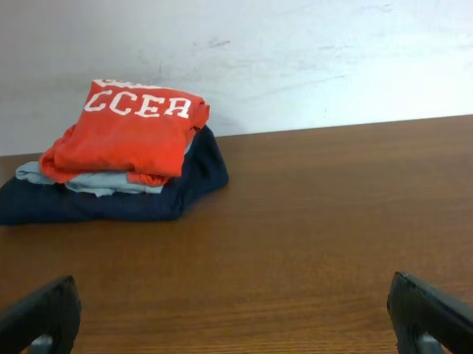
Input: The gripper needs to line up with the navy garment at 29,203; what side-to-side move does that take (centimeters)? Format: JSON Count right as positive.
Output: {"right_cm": -26.8}
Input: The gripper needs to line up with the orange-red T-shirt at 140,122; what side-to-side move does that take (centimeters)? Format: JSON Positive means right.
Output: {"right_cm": -12.7}
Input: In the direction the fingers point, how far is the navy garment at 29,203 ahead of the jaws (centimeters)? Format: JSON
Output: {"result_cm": 28.2}
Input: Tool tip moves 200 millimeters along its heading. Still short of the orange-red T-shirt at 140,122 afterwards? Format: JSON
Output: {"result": true}
